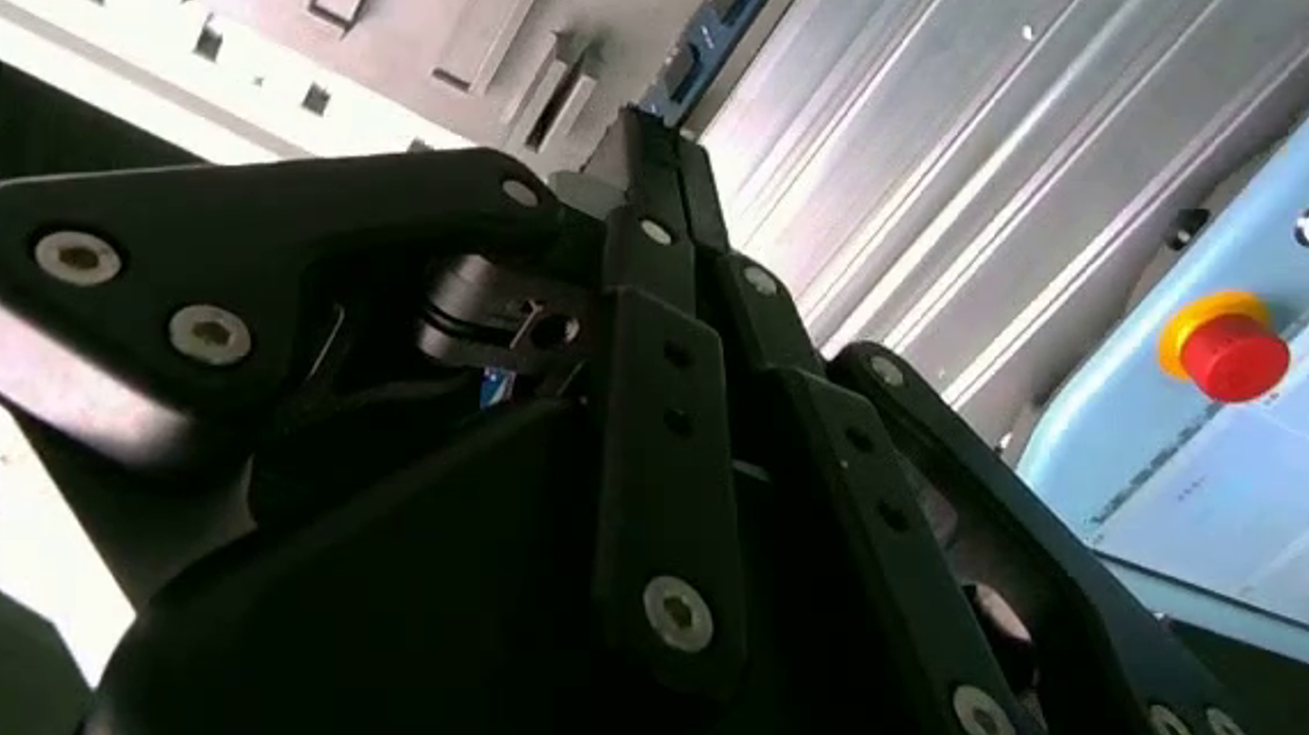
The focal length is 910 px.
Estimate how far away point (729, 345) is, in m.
0.118
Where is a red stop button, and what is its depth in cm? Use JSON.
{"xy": [1236, 359], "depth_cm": 29.2}
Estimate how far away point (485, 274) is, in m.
0.110
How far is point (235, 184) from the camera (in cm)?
9.2
